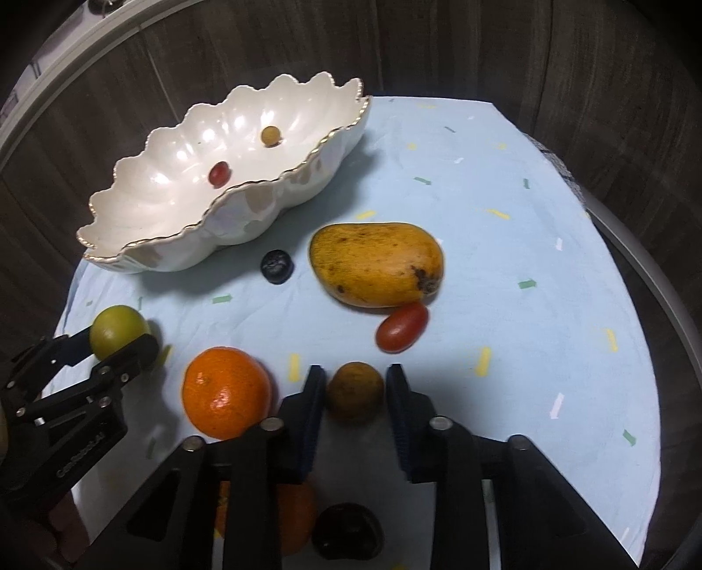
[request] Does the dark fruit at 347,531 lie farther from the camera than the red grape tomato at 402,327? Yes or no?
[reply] no
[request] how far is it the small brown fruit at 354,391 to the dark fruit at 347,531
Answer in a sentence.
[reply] The dark fruit at 347,531 lies at a distance from the small brown fruit at 354,391 of about 5.9 cm.
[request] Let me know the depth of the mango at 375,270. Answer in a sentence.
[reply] From the viewpoint of this photo, the mango at 375,270 is 12.0 cm away.
